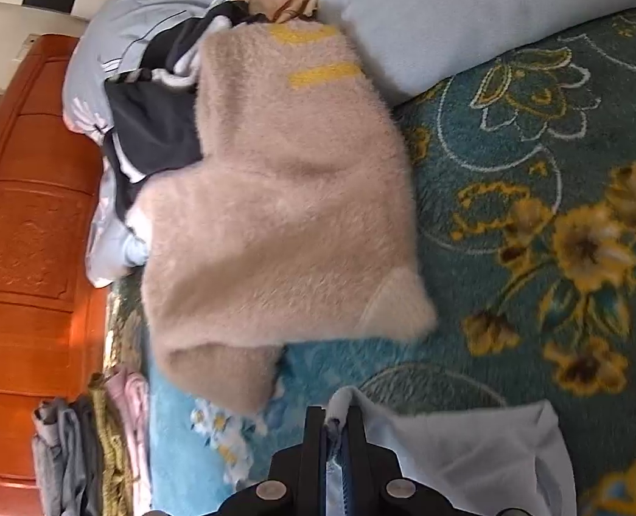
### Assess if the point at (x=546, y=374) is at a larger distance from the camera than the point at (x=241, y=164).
no

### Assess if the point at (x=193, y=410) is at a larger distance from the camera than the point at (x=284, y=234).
yes

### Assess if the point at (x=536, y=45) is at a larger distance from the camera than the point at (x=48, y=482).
no

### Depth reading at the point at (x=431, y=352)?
19.7 centimeters

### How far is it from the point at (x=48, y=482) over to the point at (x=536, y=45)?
83.6 centimeters

